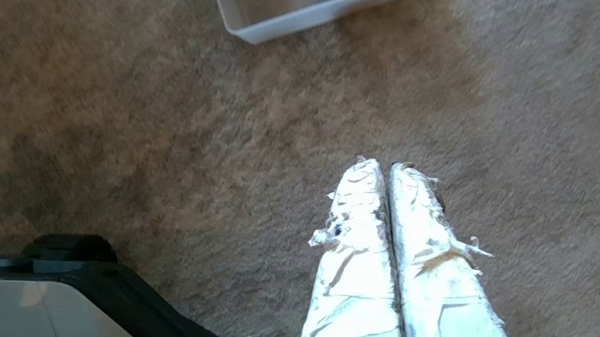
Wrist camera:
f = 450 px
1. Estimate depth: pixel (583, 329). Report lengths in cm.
55.1
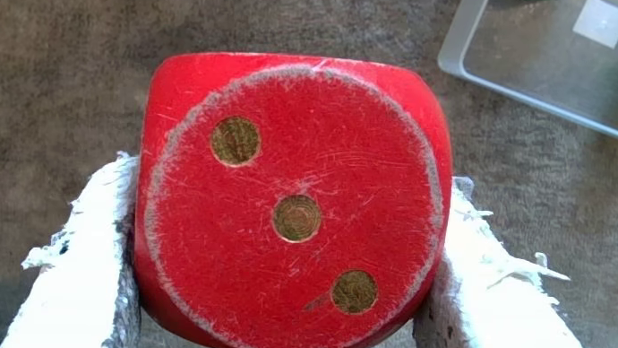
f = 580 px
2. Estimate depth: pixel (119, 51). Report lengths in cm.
47.7
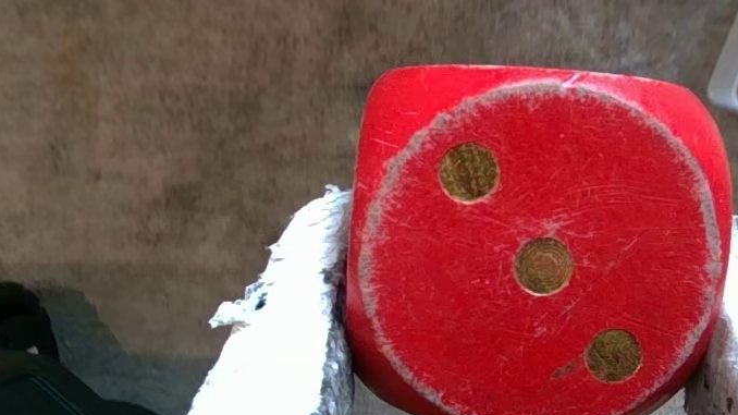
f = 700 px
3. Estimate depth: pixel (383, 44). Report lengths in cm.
50.9
